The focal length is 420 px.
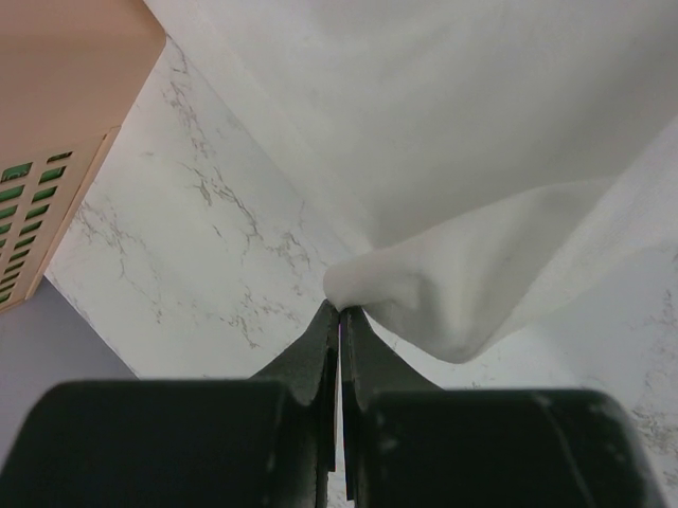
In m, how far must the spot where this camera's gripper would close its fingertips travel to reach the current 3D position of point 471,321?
0.060

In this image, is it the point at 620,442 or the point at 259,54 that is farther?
the point at 259,54

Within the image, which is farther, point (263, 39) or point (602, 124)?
point (263, 39)

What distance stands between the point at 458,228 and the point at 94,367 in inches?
14.78

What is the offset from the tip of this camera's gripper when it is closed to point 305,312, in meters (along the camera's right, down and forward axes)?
(-0.020, 0.012, 0.075)

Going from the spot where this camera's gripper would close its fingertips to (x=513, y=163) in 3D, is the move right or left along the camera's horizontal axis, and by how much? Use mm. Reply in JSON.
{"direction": "right", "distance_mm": 60}

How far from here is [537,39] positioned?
0.124 m

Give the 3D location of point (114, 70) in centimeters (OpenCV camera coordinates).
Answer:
(-9.9, -8.0, 17.7)

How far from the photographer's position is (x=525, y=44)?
0.126 meters

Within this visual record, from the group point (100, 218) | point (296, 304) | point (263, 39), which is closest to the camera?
point (263, 39)

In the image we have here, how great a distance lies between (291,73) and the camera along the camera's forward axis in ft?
0.538

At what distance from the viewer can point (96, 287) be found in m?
0.314

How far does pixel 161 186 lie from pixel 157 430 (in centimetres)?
22.2

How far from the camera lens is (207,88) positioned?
0.185 m

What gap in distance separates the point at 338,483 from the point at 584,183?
0.120 meters

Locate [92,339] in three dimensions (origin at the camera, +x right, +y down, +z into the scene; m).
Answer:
(-0.223, 0.074, 0.364)

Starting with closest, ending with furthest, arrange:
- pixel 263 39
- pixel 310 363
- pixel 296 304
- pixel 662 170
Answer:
pixel 310 363, pixel 662 170, pixel 263 39, pixel 296 304

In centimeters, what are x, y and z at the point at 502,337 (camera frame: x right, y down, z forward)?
(6.7, 3.5, 17.5)

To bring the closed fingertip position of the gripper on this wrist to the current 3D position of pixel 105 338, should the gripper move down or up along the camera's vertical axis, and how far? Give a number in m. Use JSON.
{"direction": "down", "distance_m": 0.051}

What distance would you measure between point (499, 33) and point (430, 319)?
105 millimetres

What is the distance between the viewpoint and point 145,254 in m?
0.266

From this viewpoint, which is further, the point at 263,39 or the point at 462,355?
the point at 462,355

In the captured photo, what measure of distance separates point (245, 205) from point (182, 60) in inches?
2.77

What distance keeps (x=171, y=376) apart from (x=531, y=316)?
27.5 centimetres

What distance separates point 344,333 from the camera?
10.8 cm

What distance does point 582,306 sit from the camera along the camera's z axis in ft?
0.511

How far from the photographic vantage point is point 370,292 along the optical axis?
0.150m
